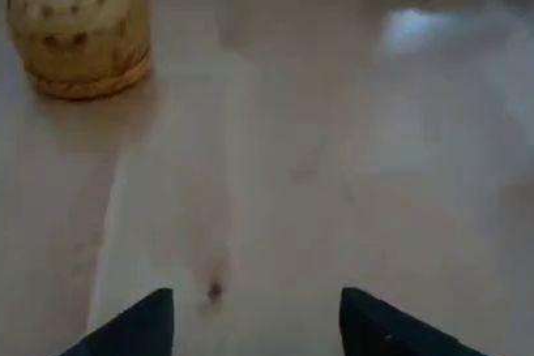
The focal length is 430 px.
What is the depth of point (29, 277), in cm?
13.4
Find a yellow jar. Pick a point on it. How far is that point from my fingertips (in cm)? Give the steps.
Where the fingertips would meet: at (258, 308), depth ≈ 10.9 cm
Yellow jar: at (78, 46), depth ≈ 18.2 cm
Forward = object depth − fingertip depth = 18.2 − 10.9 = 7.3 cm
Right of the fingertips ≈ -7.0 cm
Down from the fingertips ≈ -10.0 cm
Total distance = √(forward² + right² + down²) = √(7.3² + (-7.0)² + (-10.0)²) = 14.2 cm
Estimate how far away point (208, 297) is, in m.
0.129
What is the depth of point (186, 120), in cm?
18.2
